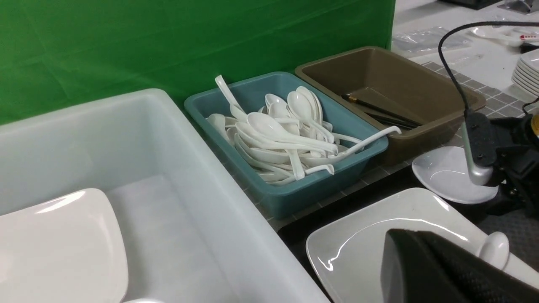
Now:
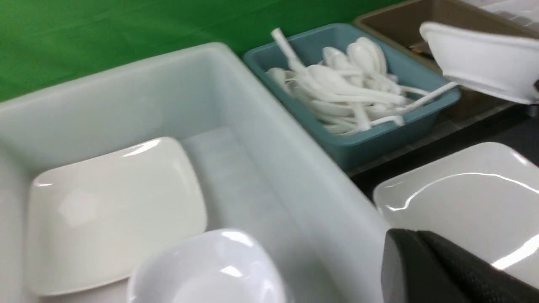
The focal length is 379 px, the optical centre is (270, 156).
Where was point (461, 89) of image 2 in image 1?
[390, 137]
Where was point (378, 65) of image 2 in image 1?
[315, 113]
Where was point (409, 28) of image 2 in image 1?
[346, 77]
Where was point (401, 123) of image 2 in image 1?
[332, 172]
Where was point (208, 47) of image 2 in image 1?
[146, 93]
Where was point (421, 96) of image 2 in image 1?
[353, 143]
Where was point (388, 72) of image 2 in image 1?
[324, 120]
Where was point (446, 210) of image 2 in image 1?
[377, 257]
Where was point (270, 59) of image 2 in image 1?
[211, 104]
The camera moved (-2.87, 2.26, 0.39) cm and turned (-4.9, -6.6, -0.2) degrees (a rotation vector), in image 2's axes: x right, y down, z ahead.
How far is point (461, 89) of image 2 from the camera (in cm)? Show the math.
Same point in image 1: (390, 137)
Lens distortion: small
Corrected for the turn = (390, 137) rotated by (4.9, 6.6, 0.2) degrees = (441, 103)
Disparity in x = 441 - 461 = -20 px
Pixels from centre = 441 - 270 = 171 px
Depth = (focal length · move right - pixels from centre · move ahead) / disparity = (379 · (-2.87) - 171 · 0.39) / (-20) = (-1087.73 - 66.69) / (-20) = -1154.42 / (-20) = 57.7 cm
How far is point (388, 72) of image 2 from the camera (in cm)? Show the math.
Same point in image 1: (324, 120)
Lens distortion: small
Corrected for the turn = (324, 120) rotated by (4.9, 6.6, 0.2) degrees = (371, 86)
Disparity in x = 371 - 388 = -17 px
Pixels from centre = 371 - 270 = 101 px
Depth = (focal length · move right - pixels from centre · move ahead) / disparity = (379 · (-2.87) - 101 · 0.39) / (-17) = (-1087.73 - 39.39) / (-17) = -1127.12 / (-17) = 66.3 cm
